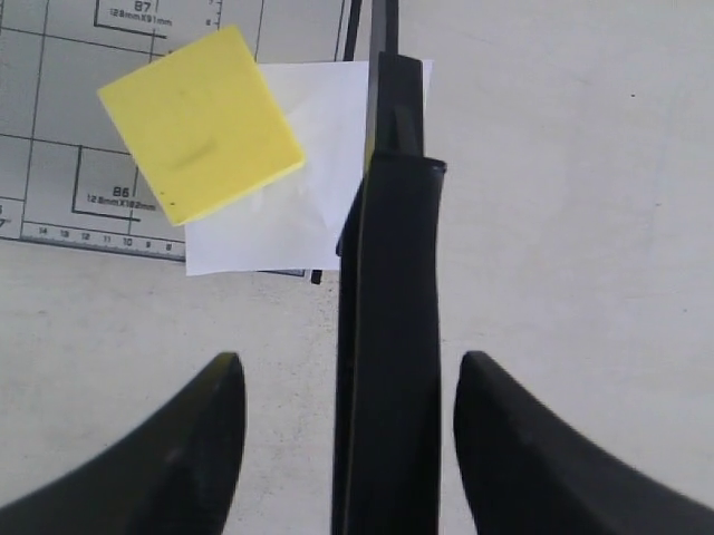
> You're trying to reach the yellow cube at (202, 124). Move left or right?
left
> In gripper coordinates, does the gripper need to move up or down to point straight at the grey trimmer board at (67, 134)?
up
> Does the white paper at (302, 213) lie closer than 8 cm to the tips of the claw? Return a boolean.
false
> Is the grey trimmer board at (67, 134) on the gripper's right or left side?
left
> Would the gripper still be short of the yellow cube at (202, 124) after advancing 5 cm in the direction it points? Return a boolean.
true
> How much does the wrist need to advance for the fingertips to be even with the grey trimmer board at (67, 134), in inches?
approx. 6.9 in
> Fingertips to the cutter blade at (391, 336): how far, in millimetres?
approx. 20 mm
